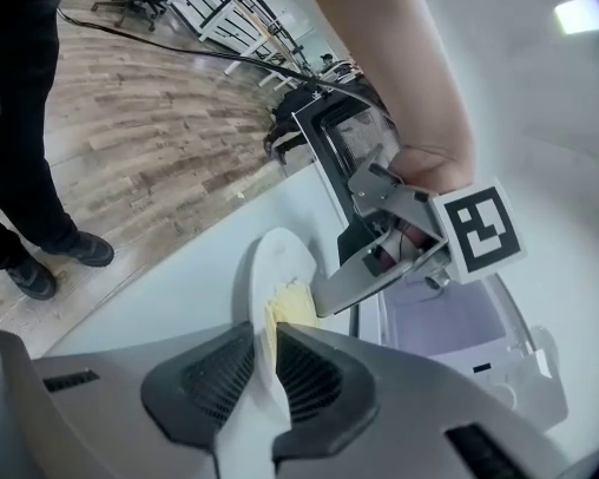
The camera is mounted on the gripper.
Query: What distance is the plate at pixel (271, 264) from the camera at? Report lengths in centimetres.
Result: It's roughly 14.2 cm from the lens.
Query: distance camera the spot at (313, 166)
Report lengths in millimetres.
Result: About 401 mm from the camera.
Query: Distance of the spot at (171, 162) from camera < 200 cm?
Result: Yes
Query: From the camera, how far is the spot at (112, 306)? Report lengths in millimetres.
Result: Depth: 48 mm.
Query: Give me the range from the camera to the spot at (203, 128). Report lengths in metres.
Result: 1.203 m from the camera.
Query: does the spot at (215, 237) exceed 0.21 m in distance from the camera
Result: No
